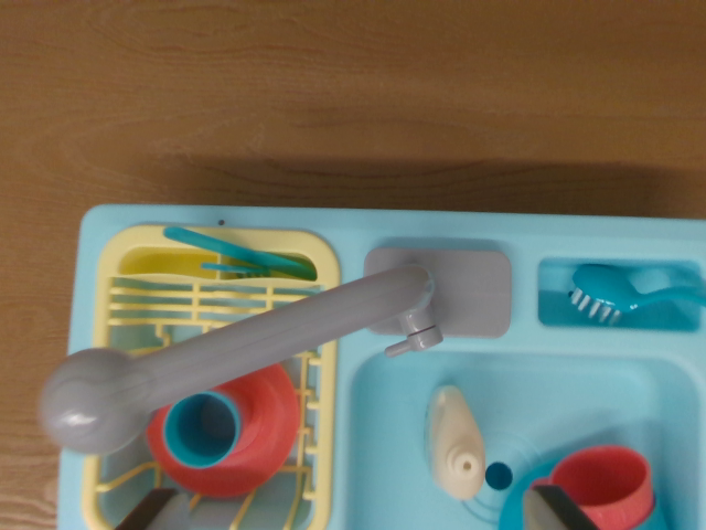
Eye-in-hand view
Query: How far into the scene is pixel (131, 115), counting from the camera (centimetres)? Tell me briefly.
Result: 51.0 cm.
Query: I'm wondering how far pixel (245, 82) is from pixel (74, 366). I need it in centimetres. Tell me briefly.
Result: Looks like 35.3 cm.
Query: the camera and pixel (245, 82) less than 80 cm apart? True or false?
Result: True.
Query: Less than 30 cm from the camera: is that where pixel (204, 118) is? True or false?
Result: False.
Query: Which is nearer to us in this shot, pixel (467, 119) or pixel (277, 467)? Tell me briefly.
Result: Should be pixel (277, 467).
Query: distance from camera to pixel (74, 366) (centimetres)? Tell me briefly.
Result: 19.9 cm, roughly.
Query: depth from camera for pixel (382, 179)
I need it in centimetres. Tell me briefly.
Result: 49.9 cm from the camera.
